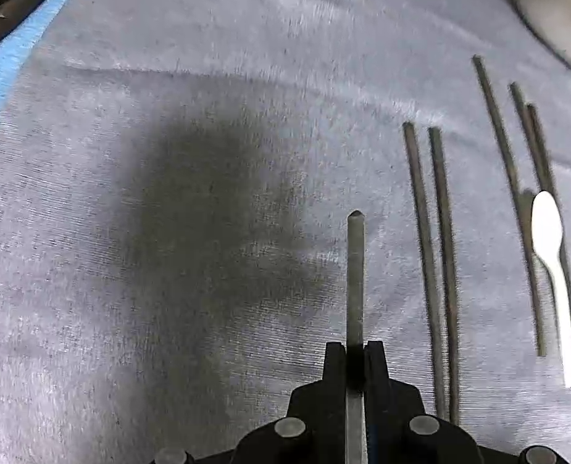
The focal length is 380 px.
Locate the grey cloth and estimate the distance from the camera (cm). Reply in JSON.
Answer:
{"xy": [132, 202], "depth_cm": 20.0}

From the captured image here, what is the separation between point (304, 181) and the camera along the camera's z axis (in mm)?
218

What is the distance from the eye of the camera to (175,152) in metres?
0.212

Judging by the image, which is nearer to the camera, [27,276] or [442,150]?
[27,276]

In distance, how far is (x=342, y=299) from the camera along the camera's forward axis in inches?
7.94

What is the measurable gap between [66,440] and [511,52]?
0.459 m

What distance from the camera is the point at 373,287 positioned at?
20.6 centimetres

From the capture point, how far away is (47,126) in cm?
20.5

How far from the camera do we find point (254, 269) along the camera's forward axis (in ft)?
0.655

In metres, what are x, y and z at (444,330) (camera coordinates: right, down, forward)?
(0.093, 0.058, 0.204)

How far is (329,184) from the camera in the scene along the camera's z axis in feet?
0.720

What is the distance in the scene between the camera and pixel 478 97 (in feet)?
0.854

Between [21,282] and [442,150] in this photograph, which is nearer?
[21,282]

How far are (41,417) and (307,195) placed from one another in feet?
0.660

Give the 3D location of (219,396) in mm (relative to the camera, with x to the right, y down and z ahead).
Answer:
(-36, 83, 179)

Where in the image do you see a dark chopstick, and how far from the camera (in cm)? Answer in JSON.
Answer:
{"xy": [354, 277], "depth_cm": 11.6}

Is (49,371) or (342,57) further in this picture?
(342,57)

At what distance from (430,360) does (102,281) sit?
0.620ft

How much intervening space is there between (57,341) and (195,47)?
0.659 feet
